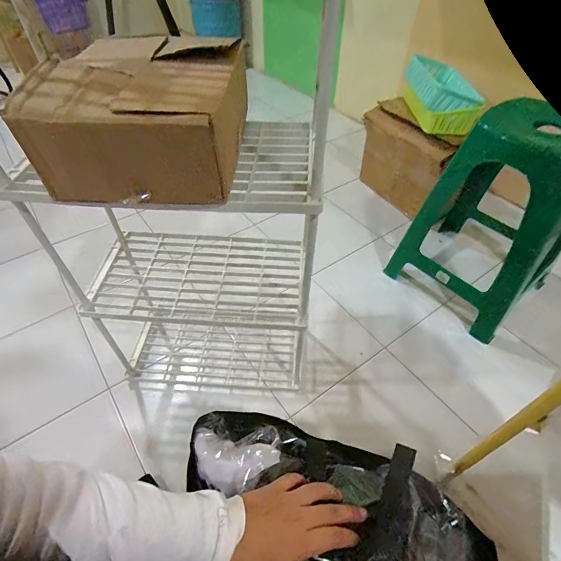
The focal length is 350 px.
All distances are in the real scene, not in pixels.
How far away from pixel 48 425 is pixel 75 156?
2.142ft

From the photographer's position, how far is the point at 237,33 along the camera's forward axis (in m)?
2.049

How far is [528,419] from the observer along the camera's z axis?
0.374 metres

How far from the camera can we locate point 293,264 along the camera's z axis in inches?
27.82

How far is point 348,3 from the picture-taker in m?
1.567

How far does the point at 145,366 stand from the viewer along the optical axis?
2.772 feet

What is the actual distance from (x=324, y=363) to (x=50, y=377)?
0.638 meters

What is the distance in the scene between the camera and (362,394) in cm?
80.4

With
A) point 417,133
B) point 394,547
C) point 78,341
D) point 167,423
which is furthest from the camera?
point 417,133

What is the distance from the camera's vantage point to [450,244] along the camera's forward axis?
44.24 inches

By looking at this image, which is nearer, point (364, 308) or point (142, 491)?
point (142, 491)

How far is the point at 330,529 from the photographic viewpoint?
359 mm

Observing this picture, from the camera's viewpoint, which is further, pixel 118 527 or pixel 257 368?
pixel 257 368

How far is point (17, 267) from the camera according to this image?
1081 mm

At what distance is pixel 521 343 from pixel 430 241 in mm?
391

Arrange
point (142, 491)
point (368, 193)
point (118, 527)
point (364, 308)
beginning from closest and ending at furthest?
point (118, 527) → point (142, 491) → point (364, 308) → point (368, 193)

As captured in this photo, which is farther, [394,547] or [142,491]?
[394,547]

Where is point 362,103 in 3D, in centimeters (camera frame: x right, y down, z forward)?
(42.7, -91.9, 183.2)

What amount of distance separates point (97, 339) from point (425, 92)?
1.083 m

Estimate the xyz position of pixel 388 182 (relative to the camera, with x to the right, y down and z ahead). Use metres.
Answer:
(0.389, -0.354, 1.275)

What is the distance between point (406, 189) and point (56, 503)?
1.248 meters

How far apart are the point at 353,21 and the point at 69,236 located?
5.015ft

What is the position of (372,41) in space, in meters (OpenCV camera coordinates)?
(0.426, -1.107, 1.634)
